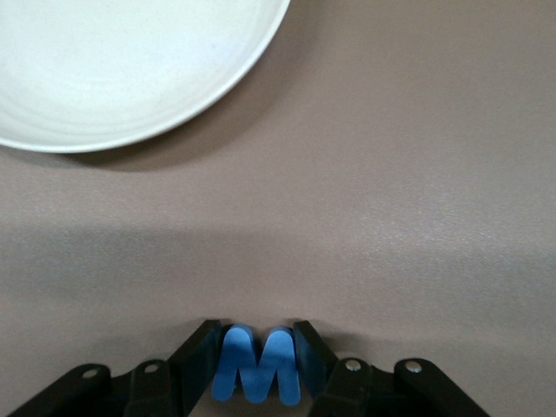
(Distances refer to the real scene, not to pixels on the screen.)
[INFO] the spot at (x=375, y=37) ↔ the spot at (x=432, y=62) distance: 31 millimeters
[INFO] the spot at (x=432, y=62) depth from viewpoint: 166 millimeters
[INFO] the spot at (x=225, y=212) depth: 160 millimeters
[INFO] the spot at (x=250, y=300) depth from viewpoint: 155 millimeters
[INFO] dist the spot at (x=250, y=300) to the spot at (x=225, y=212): 43 millimeters
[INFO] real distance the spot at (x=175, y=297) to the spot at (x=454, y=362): 130 millimeters
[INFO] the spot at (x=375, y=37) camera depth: 168 millimeters
